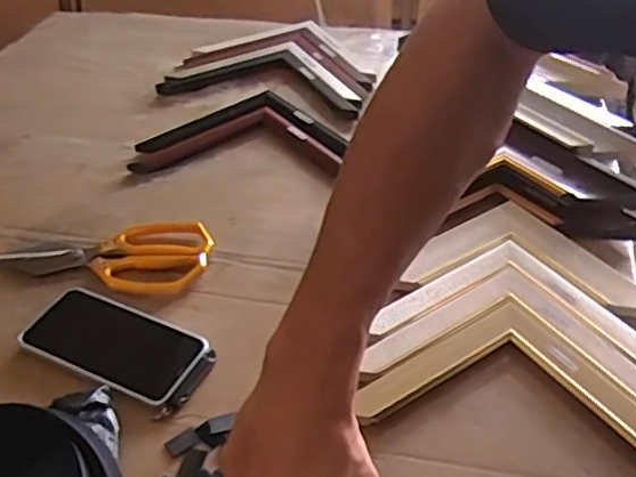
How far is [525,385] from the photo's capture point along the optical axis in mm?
580

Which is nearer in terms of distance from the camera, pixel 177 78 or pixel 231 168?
pixel 231 168

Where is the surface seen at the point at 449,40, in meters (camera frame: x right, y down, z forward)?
(0.069, -0.104, 0.360)

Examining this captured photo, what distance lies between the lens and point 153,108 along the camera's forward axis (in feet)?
3.091

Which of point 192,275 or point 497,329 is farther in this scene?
point 192,275

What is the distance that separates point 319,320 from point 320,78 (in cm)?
66.0

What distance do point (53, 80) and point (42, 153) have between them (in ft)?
0.612

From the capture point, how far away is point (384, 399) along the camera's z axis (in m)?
0.551

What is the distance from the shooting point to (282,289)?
2.209 ft

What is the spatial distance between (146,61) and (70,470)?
724 millimetres

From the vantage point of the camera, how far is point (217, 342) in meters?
0.613

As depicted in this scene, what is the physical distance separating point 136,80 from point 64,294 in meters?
0.463

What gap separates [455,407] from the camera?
0.559 meters

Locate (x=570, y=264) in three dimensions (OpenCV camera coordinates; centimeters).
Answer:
(24.7, 2.5, 66.7)

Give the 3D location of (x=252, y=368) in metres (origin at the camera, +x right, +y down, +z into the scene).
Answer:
(-0.057, 0.113, 0.595)

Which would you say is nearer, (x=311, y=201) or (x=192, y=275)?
(x=192, y=275)

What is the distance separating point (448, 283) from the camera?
646mm

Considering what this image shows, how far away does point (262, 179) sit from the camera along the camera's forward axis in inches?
31.76

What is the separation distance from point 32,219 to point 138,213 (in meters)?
0.120

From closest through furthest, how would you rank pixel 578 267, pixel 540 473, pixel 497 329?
pixel 540 473 → pixel 497 329 → pixel 578 267

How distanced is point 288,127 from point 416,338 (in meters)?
0.379

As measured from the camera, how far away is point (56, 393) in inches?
23.18

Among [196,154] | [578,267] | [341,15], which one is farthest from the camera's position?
[341,15]
